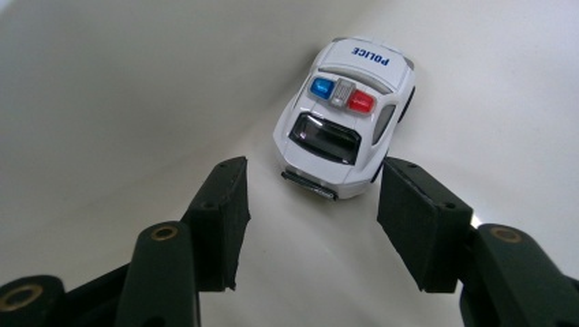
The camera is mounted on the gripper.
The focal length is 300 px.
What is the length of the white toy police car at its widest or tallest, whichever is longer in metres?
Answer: 0.062
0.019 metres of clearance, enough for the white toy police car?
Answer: no
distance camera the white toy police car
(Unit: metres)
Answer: 0.094
